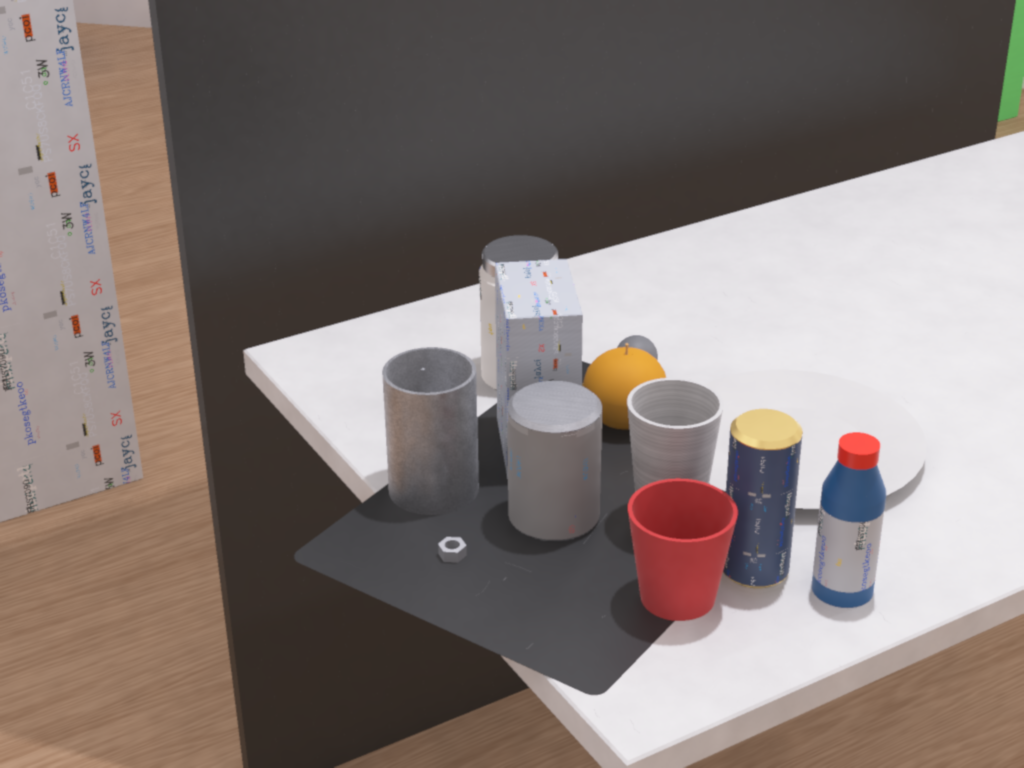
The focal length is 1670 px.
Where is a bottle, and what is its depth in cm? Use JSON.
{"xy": [850, 524], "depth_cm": 121.3}
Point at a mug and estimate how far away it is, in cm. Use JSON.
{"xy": [431, 430], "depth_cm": 131.7}
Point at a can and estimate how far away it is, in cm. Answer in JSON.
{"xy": [554, 460], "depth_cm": 128.2}
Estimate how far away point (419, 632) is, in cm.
204.2
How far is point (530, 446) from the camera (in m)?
1.282
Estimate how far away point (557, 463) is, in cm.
128.3
